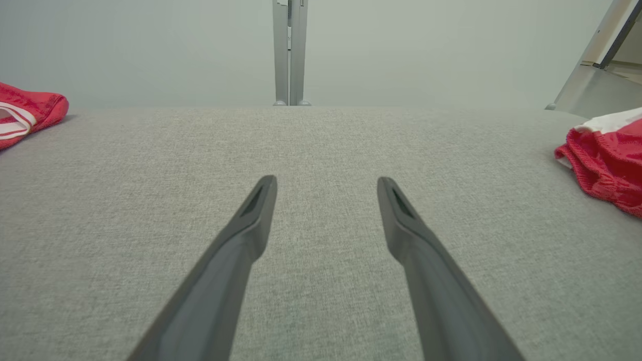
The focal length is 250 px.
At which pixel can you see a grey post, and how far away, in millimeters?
[296,50], 609 millimeters

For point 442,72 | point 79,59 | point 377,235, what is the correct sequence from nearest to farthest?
point 377,235 < point 79,59 < point 442,72

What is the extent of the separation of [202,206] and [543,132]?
467 mm

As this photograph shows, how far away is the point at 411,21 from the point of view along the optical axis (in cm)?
62.2

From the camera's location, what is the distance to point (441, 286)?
6.3 cm

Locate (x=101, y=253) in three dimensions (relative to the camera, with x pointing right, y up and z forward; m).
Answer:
(-0.141, -0.047, 0.157)

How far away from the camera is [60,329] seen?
0.124 meters

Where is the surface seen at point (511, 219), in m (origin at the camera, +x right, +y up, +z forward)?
(0.158, -0.033, 0.208)

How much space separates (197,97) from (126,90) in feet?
0.527

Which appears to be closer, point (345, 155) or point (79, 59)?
point (345, 155)

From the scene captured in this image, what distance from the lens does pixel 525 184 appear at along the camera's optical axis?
0.249m

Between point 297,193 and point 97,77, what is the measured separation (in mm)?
650

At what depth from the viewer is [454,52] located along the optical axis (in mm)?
700

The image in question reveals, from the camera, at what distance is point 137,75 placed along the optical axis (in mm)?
565

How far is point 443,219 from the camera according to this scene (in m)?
0.201

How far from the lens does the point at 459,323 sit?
5.6cm

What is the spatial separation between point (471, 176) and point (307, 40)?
20.49 inches

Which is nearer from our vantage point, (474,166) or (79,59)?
(474,166)
